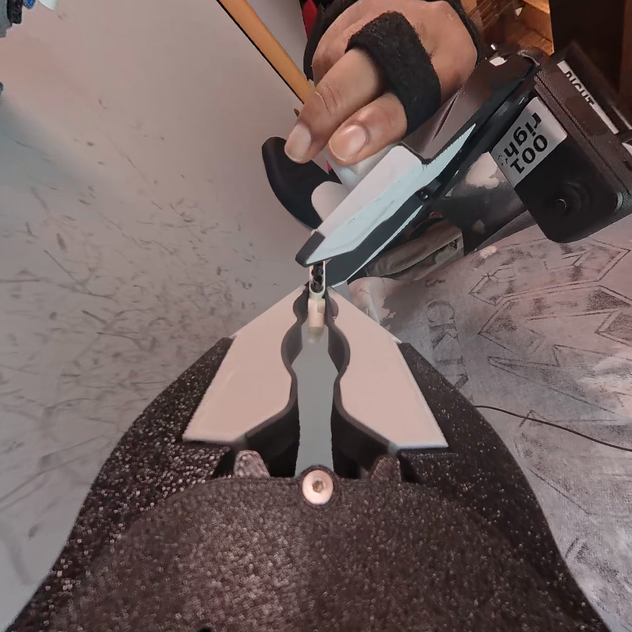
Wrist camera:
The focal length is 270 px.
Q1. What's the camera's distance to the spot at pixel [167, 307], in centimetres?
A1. 15.9 centimetres

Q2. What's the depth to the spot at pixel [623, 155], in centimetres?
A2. 13.3 centimetres

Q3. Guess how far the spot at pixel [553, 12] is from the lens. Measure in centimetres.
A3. 298.1 centimetres

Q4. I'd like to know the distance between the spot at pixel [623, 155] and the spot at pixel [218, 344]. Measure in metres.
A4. 0.213 metres

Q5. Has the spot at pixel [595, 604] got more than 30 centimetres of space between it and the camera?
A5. No

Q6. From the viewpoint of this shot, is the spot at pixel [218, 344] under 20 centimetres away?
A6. Yes

